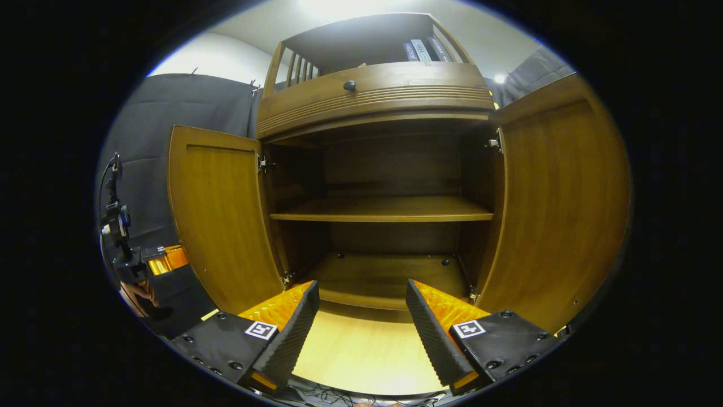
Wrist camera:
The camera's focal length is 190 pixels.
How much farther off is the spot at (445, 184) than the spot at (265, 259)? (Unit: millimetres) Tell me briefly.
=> 209 mm.
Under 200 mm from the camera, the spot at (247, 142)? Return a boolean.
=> false
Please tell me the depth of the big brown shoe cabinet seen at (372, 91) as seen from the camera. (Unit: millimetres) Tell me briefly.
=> 289 mm or so.
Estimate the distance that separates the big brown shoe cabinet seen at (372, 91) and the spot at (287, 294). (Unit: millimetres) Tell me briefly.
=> Roughly 387 mm in a straight line.
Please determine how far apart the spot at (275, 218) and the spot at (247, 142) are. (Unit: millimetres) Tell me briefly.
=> Somewhere around 236 mm.
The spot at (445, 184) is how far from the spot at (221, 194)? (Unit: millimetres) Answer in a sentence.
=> I get 696 mm.
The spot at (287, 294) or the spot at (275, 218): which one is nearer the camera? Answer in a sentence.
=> It's the spot at (287, 294).
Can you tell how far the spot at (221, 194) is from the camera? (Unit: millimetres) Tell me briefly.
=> Somewhere near 298 mm.
